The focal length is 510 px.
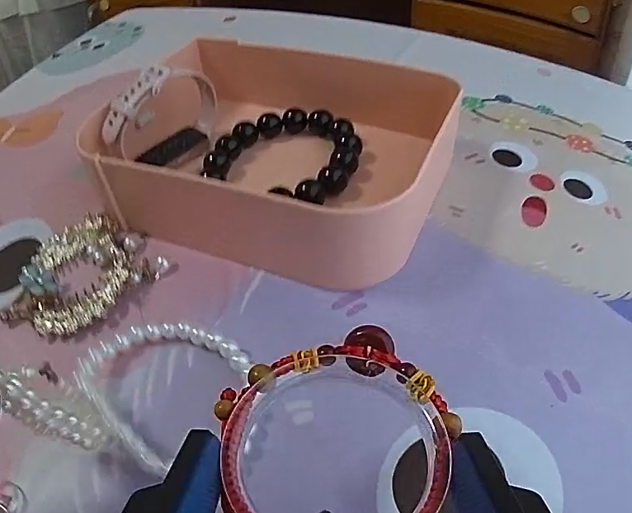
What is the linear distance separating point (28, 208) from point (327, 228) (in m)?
0.21

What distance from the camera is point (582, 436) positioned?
0.17 m

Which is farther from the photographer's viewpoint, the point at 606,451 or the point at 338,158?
the point at 338,158

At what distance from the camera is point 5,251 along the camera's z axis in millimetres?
257

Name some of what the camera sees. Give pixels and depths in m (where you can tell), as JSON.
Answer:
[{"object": "red-corded clear bangle", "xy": [338, 457]}, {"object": "tray", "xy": [280, 242], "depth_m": 0.209}]

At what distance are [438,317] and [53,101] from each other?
0.36 meters

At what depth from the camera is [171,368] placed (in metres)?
0.20

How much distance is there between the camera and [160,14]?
49.9 centimetres

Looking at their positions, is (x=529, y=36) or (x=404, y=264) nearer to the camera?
(x=404, y=264)

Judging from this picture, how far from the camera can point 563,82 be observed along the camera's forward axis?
35.2 centimetres

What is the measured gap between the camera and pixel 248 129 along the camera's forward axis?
11.29 inches

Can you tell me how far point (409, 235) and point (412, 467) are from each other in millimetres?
99

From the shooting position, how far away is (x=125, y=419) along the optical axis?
7.18 inches

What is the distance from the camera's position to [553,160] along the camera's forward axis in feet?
0.92

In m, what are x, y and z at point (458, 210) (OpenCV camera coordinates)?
(0.072, -0.024, 0.251)

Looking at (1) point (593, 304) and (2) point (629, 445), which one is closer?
(2) point (629, 445)

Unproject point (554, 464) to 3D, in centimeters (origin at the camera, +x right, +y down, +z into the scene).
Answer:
(8.7, 7.4, 15.9)

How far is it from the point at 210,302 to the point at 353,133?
130 millimetres
